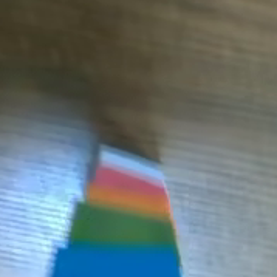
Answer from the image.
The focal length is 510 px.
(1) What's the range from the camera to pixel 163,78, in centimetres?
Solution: Approximately 20.4 cm.
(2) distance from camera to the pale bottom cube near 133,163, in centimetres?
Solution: 20.5 cm.
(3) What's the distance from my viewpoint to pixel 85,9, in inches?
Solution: Roughly 7.8 in.
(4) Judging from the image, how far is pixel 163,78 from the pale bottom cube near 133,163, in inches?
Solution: Looks like 1.4 in.
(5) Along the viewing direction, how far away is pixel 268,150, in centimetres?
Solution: It's roughly 21.2 cm from the lens.
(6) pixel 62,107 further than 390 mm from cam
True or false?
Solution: false
